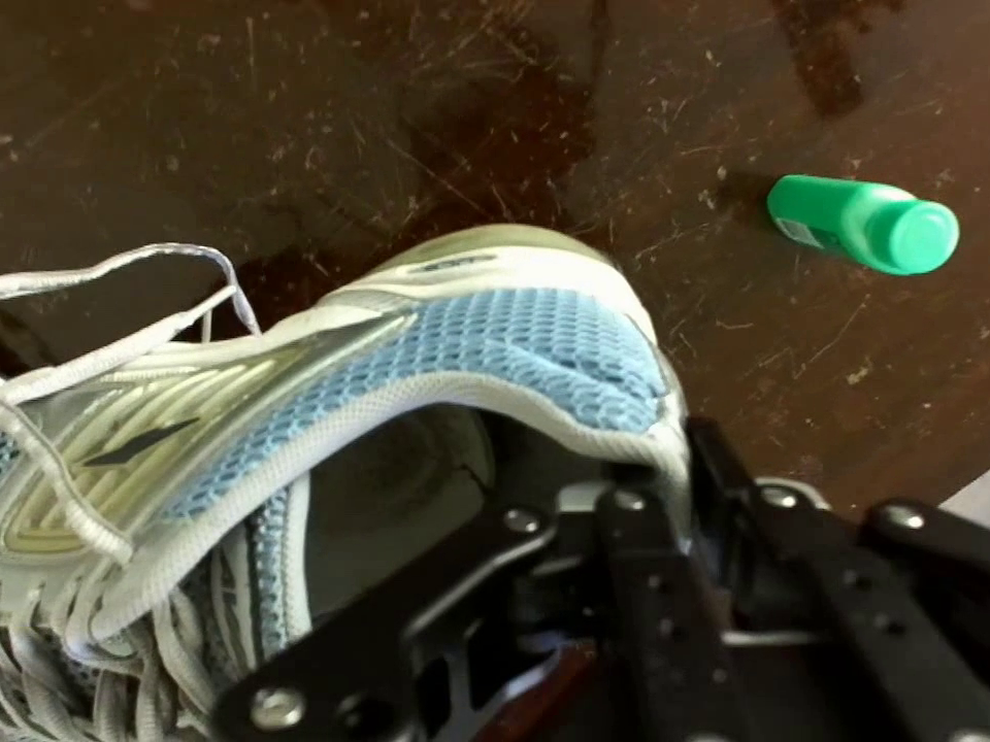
how wide would u say the small green bottle @ <861, 221> is
I need it in centimetres. 2.8 centimetres.
